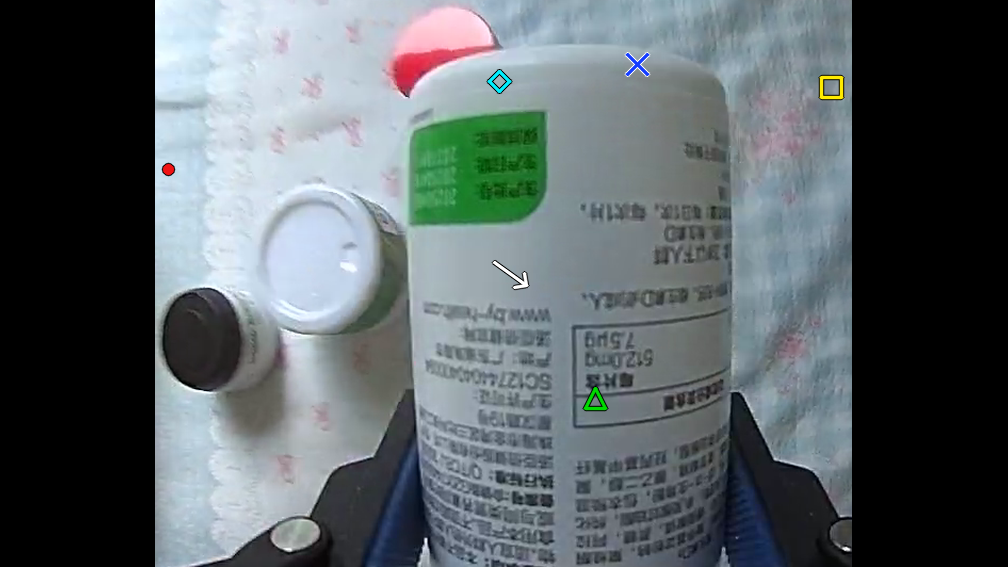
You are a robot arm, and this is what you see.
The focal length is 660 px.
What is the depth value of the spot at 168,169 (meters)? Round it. approximately 0.38 metres
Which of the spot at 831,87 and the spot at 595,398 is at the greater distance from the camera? the spot at 831,87
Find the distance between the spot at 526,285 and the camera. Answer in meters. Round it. approximately 0.08 metres
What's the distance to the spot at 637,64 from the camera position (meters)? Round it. approximately 0.07 metres
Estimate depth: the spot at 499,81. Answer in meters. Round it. approximately 0.08 metres
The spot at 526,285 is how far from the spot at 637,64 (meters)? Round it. approximately 0.03 metres
